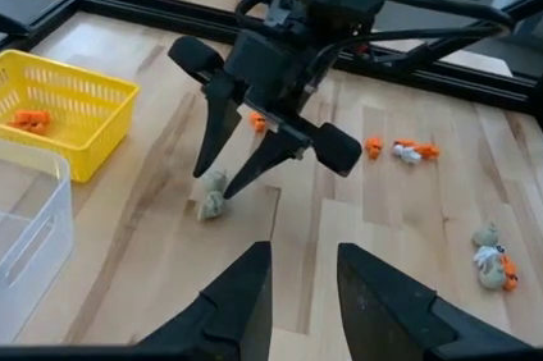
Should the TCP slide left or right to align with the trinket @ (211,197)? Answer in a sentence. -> To line up with the trinket @ (211,197), the gripper must shift left.
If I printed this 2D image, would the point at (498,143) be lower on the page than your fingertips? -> No.
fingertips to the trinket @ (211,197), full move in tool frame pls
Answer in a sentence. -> It's 6.4 cm to the left, 8.6 cm down and 26.7 cm forward in the gripper's frame.
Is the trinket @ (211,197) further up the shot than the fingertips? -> Yes.
